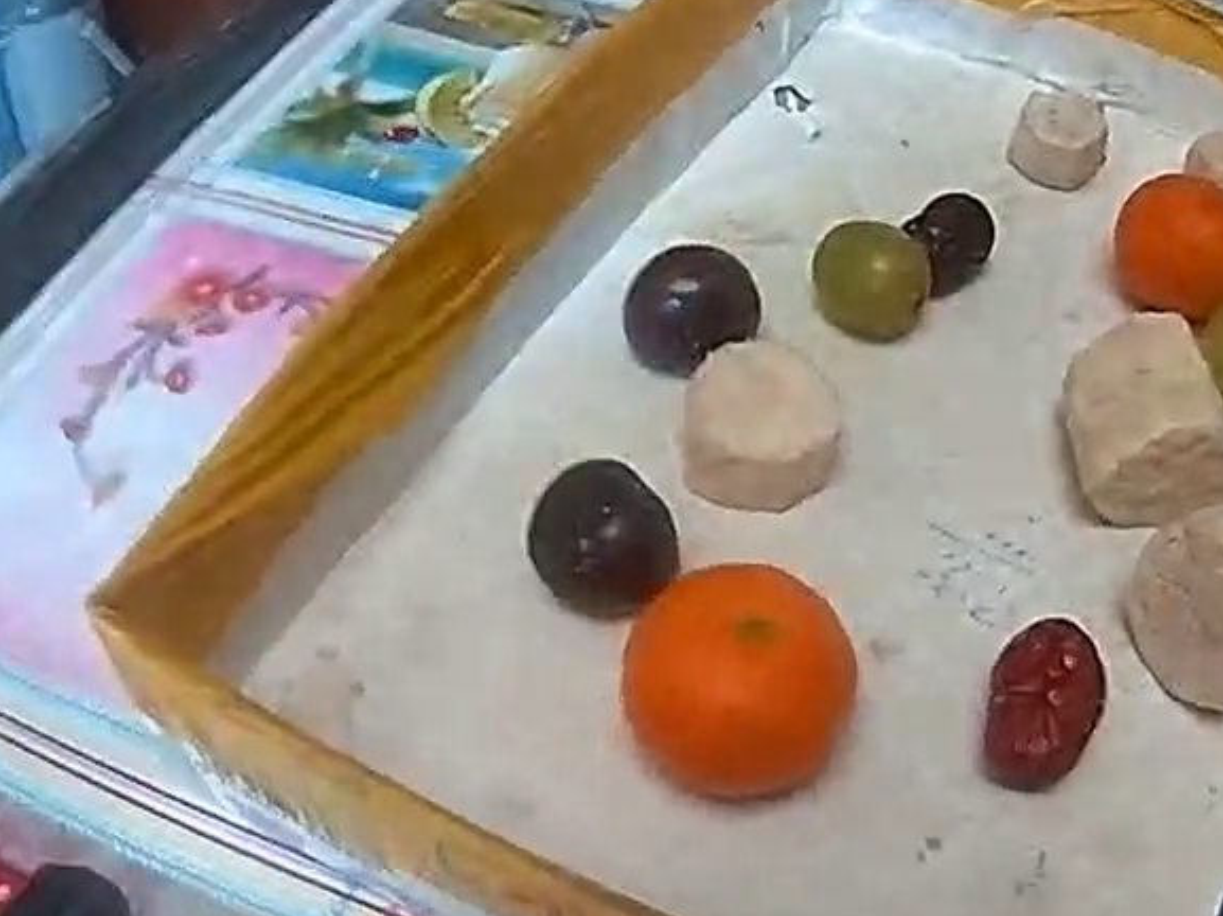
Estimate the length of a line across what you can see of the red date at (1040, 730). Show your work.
Actual size ~ 2.8 cm
Opposite edges: (1030, 794), (1058, 620)
Size in the image = sqrt((1058 - 1030)**2 + (794 - 620)**2) = 176 px
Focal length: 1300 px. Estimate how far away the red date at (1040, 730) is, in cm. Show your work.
Distance = focal length * actual size / size in the image = 1300 * 2.8 / 176 = 20.7 cm
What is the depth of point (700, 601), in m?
0.193
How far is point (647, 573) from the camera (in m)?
0.215
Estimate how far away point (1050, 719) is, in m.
0.196
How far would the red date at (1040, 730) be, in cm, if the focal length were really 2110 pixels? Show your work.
Distance = focal length * actual size / size in the image = 2110 * 2.8 / 176 = 33.6 cm
